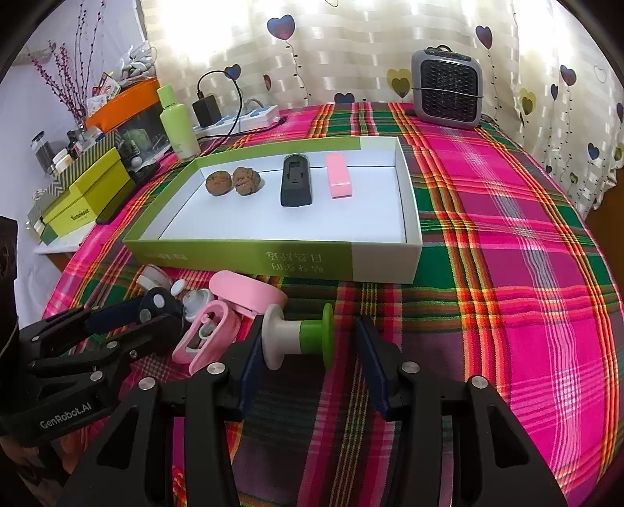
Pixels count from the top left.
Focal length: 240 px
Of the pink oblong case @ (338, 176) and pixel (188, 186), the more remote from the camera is pixel (188, 186).
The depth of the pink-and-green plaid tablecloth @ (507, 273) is 13 cm.
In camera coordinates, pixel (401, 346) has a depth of 12 cm.
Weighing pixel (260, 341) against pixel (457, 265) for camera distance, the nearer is pixel (260, 341).
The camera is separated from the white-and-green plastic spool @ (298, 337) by 11 cm.
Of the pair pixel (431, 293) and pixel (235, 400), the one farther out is pixel (431, 293).
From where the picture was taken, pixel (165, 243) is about 16 cm away.
